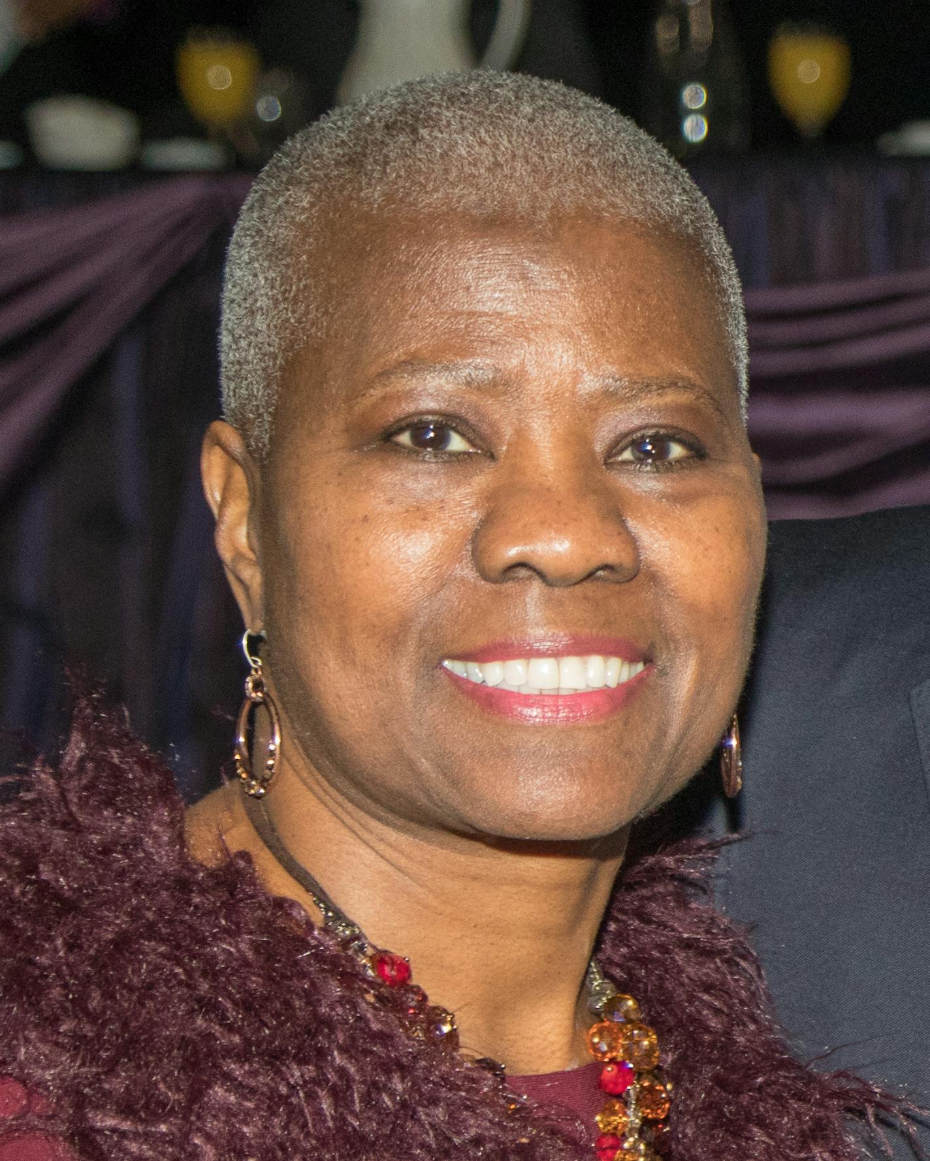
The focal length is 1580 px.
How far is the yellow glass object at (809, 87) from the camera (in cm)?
305.3
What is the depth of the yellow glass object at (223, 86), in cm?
288.5
